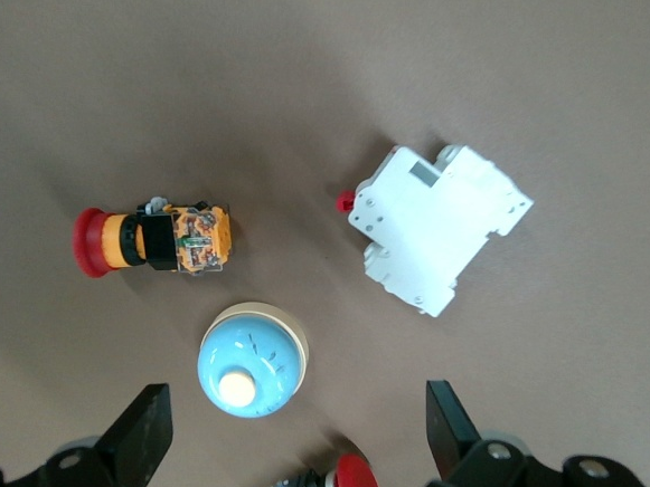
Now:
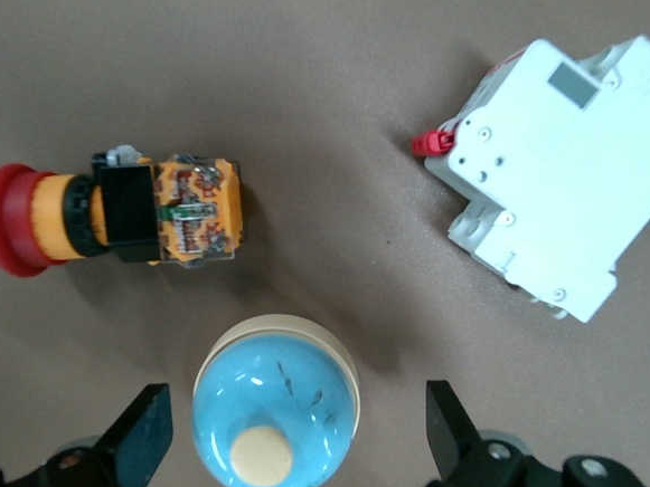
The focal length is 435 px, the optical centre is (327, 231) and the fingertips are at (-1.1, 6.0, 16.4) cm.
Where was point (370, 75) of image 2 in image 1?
[314, 148]
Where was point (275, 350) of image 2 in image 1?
[248, 326]
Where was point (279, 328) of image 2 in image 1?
[251, 312]
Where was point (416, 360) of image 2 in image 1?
[344, 334]
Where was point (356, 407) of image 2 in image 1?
[302, 363]
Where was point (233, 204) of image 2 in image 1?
[223, 235]
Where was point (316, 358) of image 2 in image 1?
[273, 331]
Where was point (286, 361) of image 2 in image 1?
[254, 333]
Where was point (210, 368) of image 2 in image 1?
[210, 335]
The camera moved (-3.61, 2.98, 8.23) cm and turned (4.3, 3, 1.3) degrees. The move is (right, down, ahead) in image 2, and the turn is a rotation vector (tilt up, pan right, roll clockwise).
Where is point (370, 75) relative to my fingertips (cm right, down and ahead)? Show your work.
Match in image 1: (314, 148)
Lens distortion: small
Without the rotation = (314, 148) rotated by (-4.3, -3, -1.3) degrees = (290, 182)
Shift in y = 182 - 75 = 107 px
Pixels from centre = 182 - 231 = -49 px
Depth = (focal length * move down - pixels from centre * move ahead) / shift = (435 * 2.98 - (-49) * 8.23) / 107 = (1296.3 - (-403.27)) / 107 = 1699.57 / 107 = 15.9 cm
Right of the camera = (x - centre x) * depth / focal length = (370 - 327) * 15.9 / 435 = 1.6 cm
Down from the camera = (y - centre y) * depth / focal length = (75 - 231) * 15.9 / 435 = -5.7 cm
Offset = (right, down, depth) - fingertips = (1.6, -5.7, 15.9) - (-1.1, 6.0, 16.4) = (2.7, -11.7, -0.5) cm
Between the fingers? no
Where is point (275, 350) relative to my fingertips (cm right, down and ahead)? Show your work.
Match in image 1: (248, 326)
Lens distortion: small
Without the rotation = (248, 326) rotated by (-4.3, -3, -1.3) degrees = (225, 364)
Shift in x = 225 - 275 = -50 px
Pixels from centre = 225 - 327 = -102 px
Depth = (focal length * move right - pixels from centre * move ahead) / shift = (435 * (-3.61) - (-102) * 8.23) / (-50) = (-1570.35 - (-839.46)) / (-50) = -730.89 / (-50) = 14.6 cm
Right of the camera = (x - centre x) * depth / focal length = (275 - 327) * 14.6 / 435 = -1.7 cm
Down from the camera = (y - centre y) * depth / focal length = (350 - 231) * 14.6 / 435 = 4.0 cm
Offset = (right, down, depth) - fingertips = (-1.7, 4.0, 14.6) - (-1.1, 6.0, 16.4) = (-0.6, -2.0, -1.8) cm
Between the fingers? no
